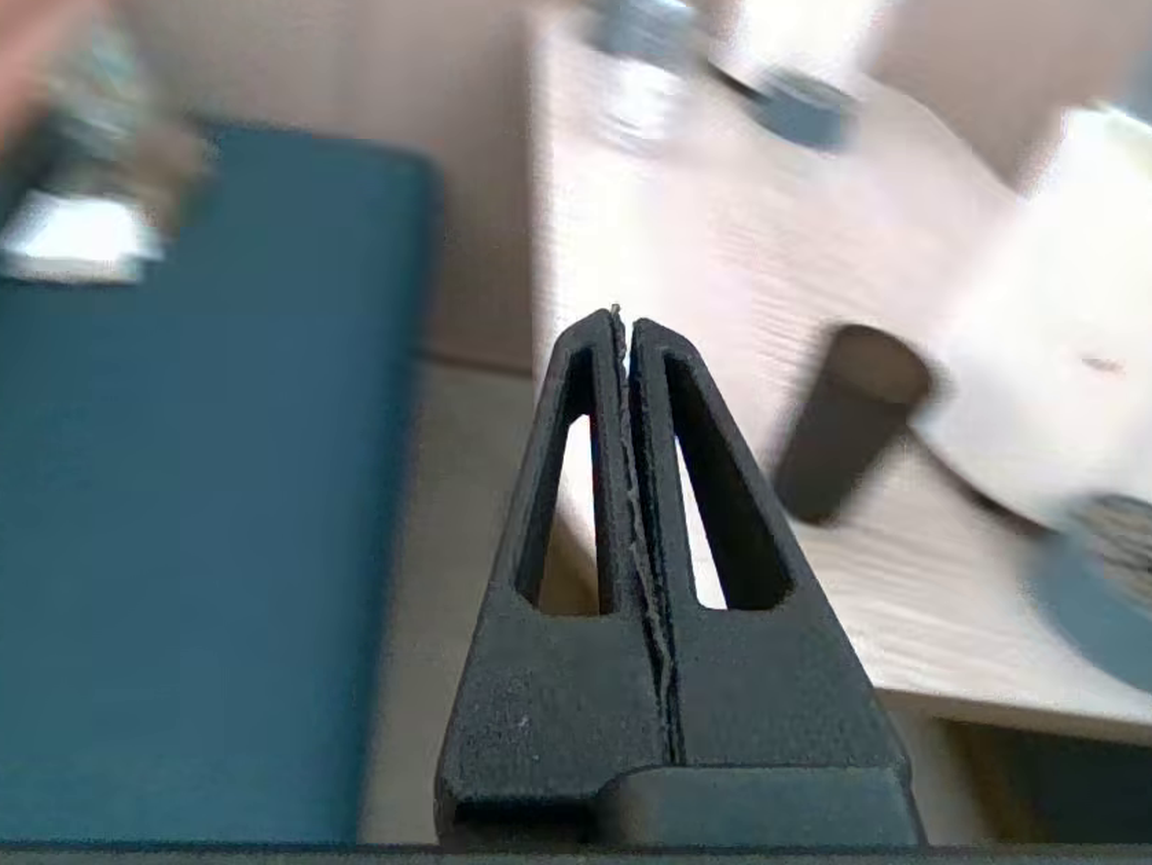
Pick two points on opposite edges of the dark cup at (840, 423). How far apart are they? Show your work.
Physical size ≈ 5.3 cm
Edges: (805, 399), (882, 453)
Size in pixels = √((882 - 805)² + (453 - 399)²) = 94 px
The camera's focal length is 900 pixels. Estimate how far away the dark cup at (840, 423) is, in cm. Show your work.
Distance from the camera = focal length · physical size / size in pixels = 900 · 5.3 / 94 = 50.7 cm
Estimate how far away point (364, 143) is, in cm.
146.1
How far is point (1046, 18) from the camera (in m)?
1.40
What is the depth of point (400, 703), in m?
1.11
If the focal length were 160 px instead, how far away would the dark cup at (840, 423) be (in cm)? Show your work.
Distance from the camera = focal length · physical size / size in pixels = 160 · 5.3 / 94 = 9.0 cm
